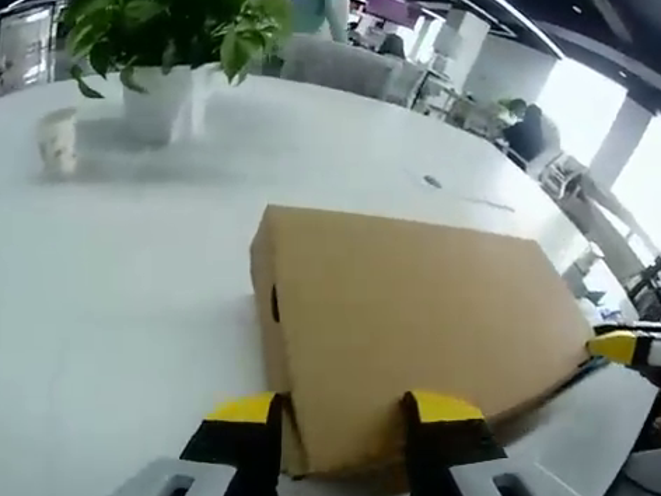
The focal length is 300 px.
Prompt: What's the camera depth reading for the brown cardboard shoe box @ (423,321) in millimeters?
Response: 146 mm

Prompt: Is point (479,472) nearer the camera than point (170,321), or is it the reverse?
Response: Point (479,472)

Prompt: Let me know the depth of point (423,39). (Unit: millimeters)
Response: 3755 mm

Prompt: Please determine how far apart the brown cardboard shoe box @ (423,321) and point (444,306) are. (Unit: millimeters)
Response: 21 mm

